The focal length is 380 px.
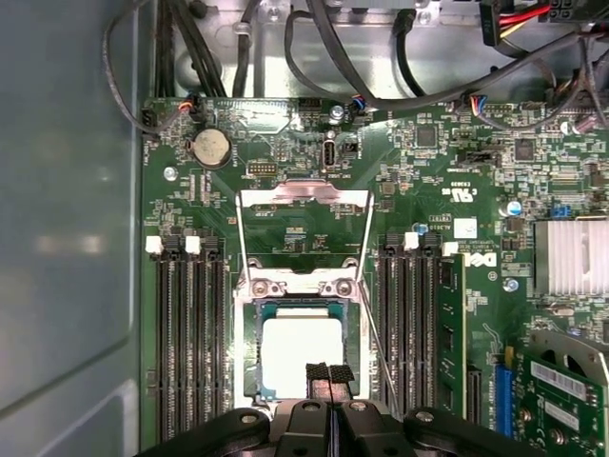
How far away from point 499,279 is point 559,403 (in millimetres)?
70

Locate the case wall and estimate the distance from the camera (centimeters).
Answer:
(66, 238), 14.6 centimeters

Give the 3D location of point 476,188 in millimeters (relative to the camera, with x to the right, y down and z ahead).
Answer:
(100, -26, 217)

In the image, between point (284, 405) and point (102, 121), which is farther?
point (102, 121)

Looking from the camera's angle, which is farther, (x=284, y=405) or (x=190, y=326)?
(x=190, y=326)

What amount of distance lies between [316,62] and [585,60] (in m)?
0.151

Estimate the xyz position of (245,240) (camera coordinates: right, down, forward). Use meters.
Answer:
(-0.033, 0.004, 0.211)

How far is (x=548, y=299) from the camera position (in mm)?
216

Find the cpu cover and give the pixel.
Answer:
(305, 197)

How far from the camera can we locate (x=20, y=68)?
4.63 inches

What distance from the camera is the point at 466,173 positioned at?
21.8 cm

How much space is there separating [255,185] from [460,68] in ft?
0.482

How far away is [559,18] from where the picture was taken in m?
0.171

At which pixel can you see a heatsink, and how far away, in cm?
(571, 255), 20.7 cm

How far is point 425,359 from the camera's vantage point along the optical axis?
21.1cm

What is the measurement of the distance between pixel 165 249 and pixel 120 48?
10.5cm

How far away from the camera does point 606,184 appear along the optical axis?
219 mm

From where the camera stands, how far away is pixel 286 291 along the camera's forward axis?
0.208 meters

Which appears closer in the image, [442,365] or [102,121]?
[102,121]

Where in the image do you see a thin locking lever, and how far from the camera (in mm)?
(376, 334), 211 mm

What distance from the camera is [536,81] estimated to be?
0.766 feet
